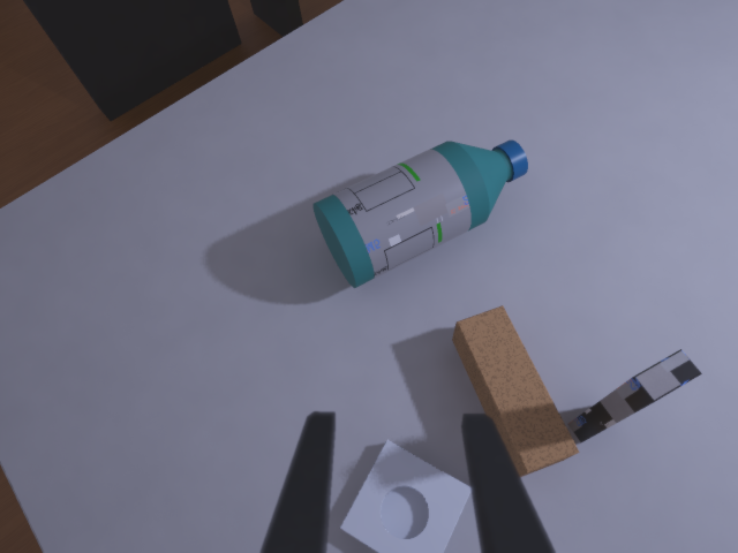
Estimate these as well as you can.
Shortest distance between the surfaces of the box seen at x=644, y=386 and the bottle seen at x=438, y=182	6 inches
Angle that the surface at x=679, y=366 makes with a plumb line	90°
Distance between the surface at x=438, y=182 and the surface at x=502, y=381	6 inches
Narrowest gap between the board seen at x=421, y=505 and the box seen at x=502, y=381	1 inch
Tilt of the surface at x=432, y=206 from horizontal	40°
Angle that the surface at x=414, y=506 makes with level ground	0°
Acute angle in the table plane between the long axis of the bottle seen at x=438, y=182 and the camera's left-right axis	28°
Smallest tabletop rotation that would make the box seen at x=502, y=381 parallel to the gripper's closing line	70°
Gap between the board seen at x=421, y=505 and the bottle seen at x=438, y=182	4 inches
